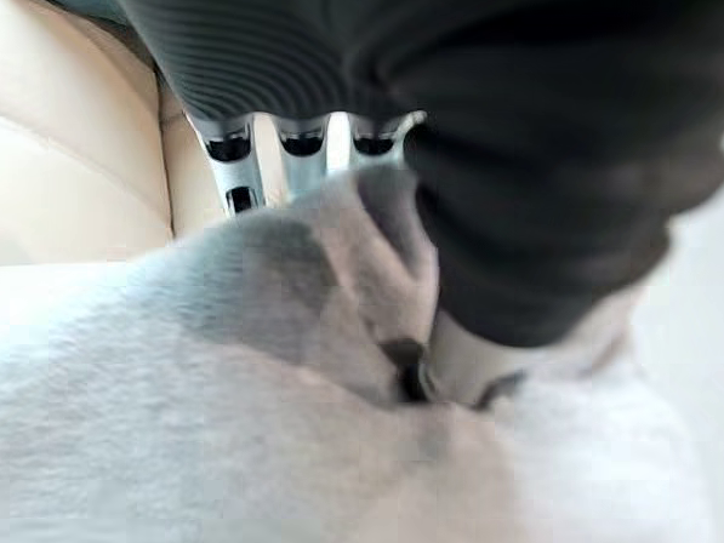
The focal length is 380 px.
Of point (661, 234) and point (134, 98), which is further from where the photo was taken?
point (134, 98)

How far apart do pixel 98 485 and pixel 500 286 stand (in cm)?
9.4

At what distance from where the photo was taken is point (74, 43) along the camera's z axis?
1.687ft

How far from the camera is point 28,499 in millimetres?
78

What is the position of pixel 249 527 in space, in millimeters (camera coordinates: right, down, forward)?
(-25, 57, 83)

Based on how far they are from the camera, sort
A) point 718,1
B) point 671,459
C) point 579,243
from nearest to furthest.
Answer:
1. point 718,1
2. point 579,243
3. point 671,459

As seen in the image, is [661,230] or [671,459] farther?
[671,459]

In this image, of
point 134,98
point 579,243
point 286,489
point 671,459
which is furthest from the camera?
point 134,98

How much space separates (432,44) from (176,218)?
22.57 inches

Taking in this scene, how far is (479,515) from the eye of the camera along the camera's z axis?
0.10 metres

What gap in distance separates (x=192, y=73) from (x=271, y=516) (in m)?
0.10

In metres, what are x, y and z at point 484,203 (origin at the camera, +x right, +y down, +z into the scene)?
(0.020, -0.011, 0.063)

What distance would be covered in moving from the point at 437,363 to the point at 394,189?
5.1 centimetres

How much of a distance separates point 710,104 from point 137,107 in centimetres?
67.1

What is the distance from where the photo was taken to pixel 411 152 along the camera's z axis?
2.66 inches

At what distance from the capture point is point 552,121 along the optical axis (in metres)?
0.05

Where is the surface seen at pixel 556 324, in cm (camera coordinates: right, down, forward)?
(4.0, 1.1, 7.8)

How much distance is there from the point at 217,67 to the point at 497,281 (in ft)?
0.22

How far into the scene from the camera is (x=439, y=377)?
0.327 feet

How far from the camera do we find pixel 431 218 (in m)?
0.07

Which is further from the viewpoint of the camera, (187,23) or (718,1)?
(187,23)

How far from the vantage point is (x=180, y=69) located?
8.0 centimetres

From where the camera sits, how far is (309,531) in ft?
0.28
